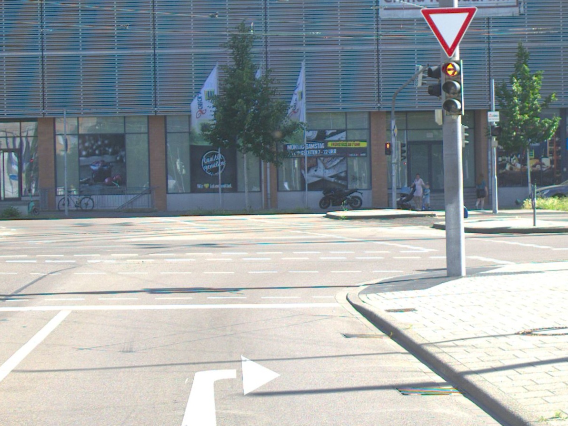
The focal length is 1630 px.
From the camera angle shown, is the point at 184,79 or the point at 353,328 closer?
the point at 353,328

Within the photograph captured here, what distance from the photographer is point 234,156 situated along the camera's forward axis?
260 ft

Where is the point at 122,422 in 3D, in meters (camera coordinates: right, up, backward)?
(-1.06, -1.37, -10.76)

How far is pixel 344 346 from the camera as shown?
50.7ft

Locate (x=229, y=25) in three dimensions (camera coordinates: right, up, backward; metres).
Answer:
(-2.64, 8.92, -78.36)

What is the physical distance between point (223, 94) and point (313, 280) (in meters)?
51.8

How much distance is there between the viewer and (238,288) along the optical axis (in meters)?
23.2

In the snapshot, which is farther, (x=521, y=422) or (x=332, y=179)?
(x=332, y=179)

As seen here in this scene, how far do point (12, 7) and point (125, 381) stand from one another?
67311 mm

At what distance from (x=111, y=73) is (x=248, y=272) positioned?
5310cm

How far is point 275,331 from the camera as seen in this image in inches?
675

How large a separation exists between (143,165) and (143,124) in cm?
198

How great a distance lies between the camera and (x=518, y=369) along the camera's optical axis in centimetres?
1295

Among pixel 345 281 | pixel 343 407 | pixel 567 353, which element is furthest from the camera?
pixel 345 281

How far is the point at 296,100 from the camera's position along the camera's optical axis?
78318 millimetres

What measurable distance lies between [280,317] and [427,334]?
10.4 ft

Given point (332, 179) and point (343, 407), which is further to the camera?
point (332, 179)

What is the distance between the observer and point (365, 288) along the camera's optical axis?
2355cm

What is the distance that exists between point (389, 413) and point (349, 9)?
68.1m

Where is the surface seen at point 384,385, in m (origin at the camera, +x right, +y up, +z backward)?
(0.78, -1.34, -12.70)

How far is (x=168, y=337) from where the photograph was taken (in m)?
16.4

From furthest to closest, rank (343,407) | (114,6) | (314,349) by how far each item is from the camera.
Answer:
1. (114,6)
2. (314,349)
3. (343,407)

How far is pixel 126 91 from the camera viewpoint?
78431 millimetres
